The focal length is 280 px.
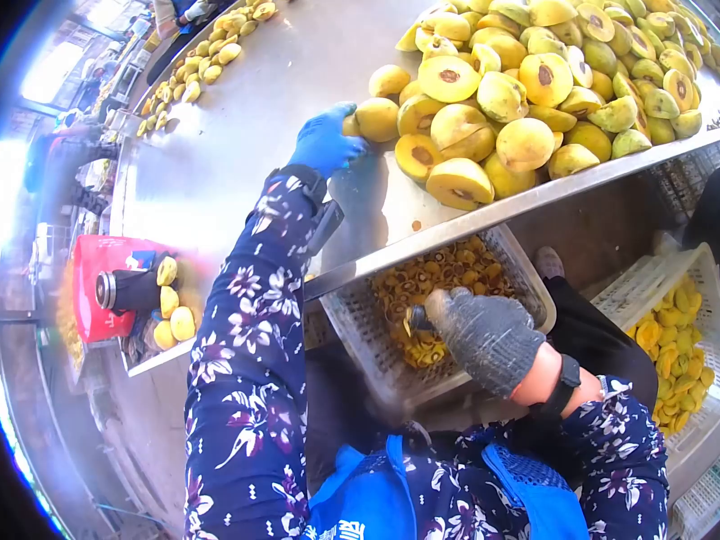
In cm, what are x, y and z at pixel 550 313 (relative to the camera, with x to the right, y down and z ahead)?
(30.6, 7.1, 36.5)

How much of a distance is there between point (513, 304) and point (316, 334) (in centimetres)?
50.1

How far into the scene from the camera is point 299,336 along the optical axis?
0.830 feet

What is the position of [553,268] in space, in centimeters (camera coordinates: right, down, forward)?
(46.6, -0.7, 55.2)

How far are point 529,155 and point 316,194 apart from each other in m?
0.21

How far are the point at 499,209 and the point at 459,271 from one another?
395mm

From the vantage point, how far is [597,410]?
0.15m

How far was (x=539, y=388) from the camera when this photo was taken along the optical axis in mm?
180

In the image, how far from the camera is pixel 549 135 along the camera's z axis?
0.20 m

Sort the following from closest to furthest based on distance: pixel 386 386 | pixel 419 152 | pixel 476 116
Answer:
pixel 476 116 < pixel 419 152 < pixel 386 386

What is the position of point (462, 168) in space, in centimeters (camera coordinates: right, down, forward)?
(9.7, -10.0, 24.3)

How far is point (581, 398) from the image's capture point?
161mm

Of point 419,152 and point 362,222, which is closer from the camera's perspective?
point 419,152

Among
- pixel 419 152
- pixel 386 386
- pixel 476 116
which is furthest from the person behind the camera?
pixel 386 386

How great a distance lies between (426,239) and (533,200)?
12.1cm

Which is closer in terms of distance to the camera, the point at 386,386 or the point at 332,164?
the point at 332,164

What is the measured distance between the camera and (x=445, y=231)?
0.27 m

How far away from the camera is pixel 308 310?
0.66m

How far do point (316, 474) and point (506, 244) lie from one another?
0.47 m

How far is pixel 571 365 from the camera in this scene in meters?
0.18

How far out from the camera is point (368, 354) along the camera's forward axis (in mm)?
517

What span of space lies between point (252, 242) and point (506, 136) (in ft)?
0.85

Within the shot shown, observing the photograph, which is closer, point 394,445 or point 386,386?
point 394,445
